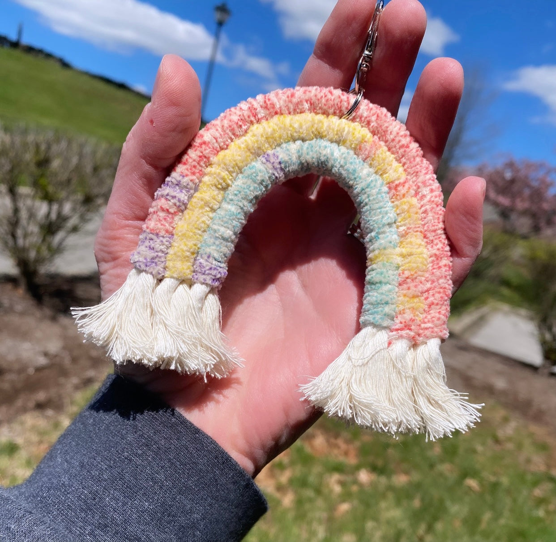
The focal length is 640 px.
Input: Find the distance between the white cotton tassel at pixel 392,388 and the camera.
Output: 207 millimetres
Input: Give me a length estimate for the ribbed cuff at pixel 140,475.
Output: 73 millimetres
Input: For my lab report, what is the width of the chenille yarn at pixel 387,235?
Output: 105 millimetres
